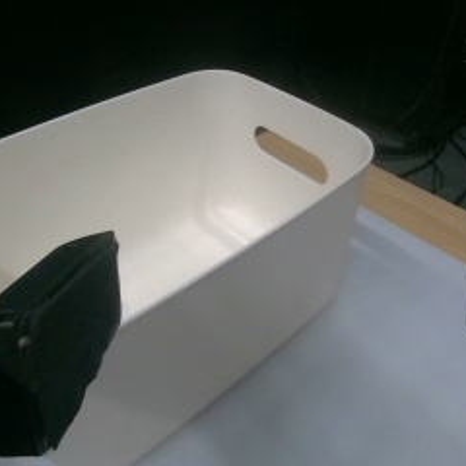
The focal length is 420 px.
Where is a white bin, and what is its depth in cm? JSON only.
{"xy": [148, 167], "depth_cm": 36.8}
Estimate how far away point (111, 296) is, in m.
0.09
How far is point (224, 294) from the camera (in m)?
0.21
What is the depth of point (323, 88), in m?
1.50
